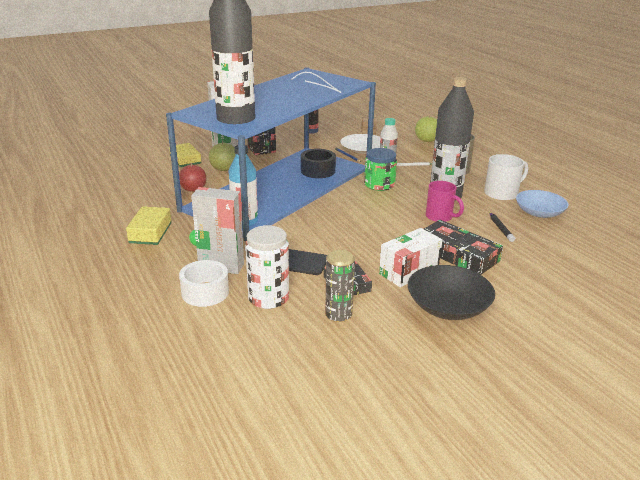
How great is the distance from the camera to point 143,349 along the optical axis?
3.676ft

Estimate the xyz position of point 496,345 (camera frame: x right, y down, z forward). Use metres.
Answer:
(0.321, 0.192, 1.144)

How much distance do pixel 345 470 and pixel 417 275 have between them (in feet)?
1.573

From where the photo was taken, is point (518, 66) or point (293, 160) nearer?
point (293, 160)

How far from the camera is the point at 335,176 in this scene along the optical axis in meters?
1.746

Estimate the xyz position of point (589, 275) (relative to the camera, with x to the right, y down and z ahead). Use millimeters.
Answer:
(578, 76, 1349)

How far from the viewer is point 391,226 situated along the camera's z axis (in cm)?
152.4

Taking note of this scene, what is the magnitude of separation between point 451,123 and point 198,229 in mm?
677

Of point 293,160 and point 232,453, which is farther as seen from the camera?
point 293,160

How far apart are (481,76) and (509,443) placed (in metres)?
2.035

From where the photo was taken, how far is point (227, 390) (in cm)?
103.5

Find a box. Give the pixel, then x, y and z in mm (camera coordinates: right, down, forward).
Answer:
[466,247], at (317, 16, 1362)

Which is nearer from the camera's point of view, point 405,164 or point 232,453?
point 232,453

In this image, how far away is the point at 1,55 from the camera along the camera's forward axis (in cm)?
286.0

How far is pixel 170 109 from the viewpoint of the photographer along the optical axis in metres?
2.247

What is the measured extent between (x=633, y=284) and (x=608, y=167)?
64.3cm

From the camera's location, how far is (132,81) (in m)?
2.537

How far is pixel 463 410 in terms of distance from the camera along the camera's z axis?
100.4 centimetres
